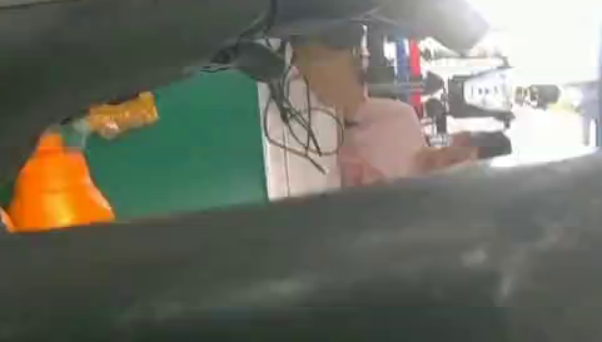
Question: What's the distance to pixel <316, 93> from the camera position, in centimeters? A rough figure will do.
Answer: ~132 cm

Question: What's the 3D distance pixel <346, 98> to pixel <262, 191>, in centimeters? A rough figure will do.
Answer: ~46 cm

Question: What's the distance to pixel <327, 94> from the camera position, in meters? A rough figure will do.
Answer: ~1.33 m

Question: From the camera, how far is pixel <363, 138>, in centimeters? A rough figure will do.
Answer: ~171 cm

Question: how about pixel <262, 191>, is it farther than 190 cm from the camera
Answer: nope

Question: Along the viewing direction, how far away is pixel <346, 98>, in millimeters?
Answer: ~1335 mm

